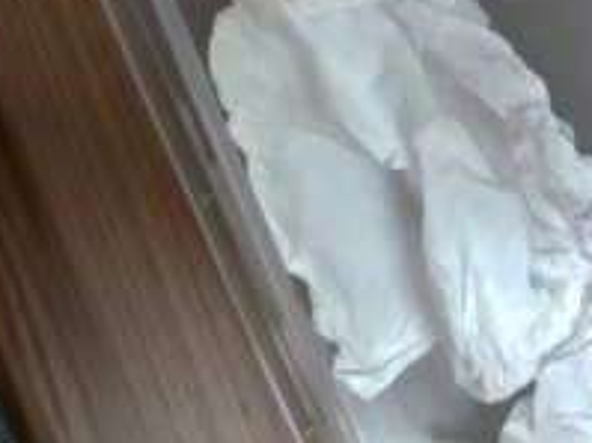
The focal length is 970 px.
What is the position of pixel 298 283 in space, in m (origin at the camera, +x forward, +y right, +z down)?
(0.323, 0.000, 0.021)

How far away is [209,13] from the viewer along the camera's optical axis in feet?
1.055

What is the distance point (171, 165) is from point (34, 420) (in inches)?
3.83

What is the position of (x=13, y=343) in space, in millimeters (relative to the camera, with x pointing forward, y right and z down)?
(313, -95, 41)

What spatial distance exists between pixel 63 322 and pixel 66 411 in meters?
0.030

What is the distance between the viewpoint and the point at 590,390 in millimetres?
307

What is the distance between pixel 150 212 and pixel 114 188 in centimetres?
1.4

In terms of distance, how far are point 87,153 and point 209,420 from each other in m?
0.099

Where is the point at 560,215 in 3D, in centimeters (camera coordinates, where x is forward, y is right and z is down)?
(29.6, 7.5, -0.2)

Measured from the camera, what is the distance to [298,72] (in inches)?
10.38

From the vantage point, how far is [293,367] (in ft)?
1.074

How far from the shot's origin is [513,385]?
0.293 metres

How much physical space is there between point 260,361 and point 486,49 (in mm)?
123

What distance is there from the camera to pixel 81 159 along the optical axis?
1.035 ft

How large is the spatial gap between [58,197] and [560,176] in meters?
0.157

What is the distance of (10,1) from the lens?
0.310 meters

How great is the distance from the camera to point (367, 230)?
0.297 meters

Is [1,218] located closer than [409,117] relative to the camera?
No

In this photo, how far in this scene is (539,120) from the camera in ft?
0.984
